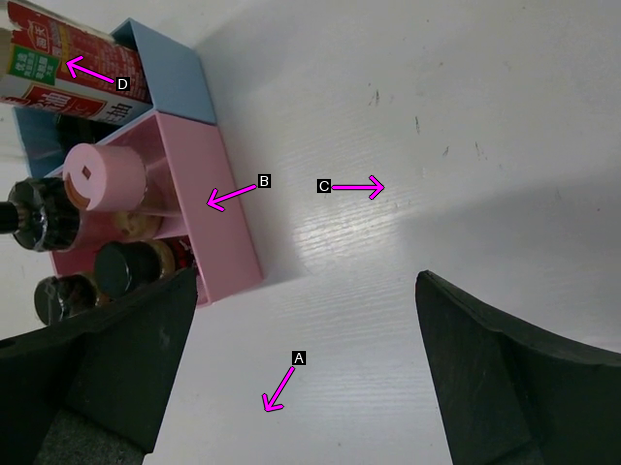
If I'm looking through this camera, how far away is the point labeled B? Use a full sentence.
By my estimate, the point labeled B is 30.1 centimeters from the camera.
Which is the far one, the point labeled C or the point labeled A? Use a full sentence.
Of the point labeled C and the point labeled A, the camera is farther from the point labeled A.
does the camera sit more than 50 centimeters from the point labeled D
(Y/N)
N
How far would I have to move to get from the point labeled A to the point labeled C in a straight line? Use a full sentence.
The real-world distance between the point labeled A and the point labeled C is approximately 22.7 centimeters.
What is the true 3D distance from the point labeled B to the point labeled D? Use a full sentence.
The real-world distance between the point labeled B and the point labeled D is approximately 12.7 centimeters.
